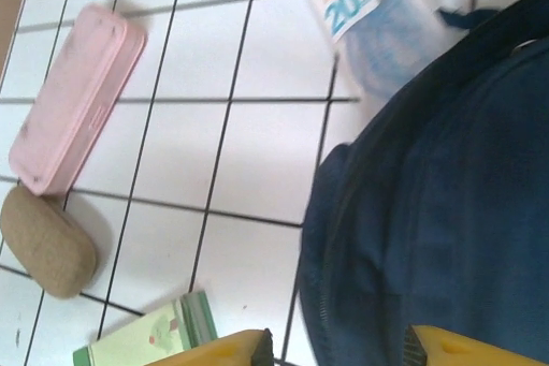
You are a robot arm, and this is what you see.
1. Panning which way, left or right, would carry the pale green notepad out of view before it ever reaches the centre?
right
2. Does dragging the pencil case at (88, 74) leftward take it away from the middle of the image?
yes
